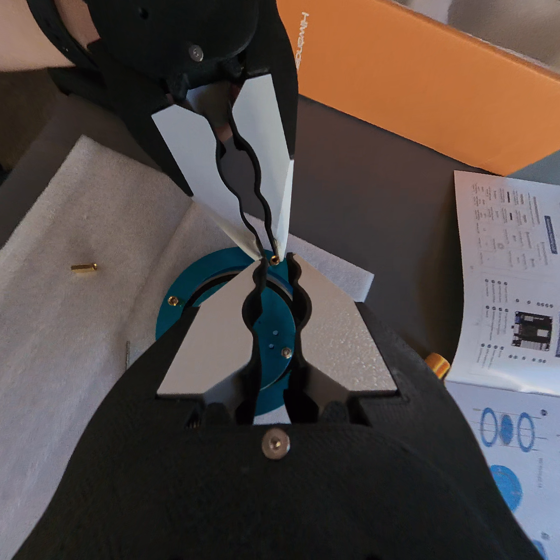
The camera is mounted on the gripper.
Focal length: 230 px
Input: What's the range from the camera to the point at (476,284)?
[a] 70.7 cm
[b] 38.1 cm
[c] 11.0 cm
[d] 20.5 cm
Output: d
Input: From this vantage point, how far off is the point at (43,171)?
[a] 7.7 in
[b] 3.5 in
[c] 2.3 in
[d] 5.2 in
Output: a
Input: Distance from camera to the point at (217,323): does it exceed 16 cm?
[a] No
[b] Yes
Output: a
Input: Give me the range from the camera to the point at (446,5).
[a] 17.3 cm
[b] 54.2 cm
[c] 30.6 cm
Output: a
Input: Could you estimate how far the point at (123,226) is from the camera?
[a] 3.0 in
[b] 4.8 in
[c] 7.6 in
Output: c
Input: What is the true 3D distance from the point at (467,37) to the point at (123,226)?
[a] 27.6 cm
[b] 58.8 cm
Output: a
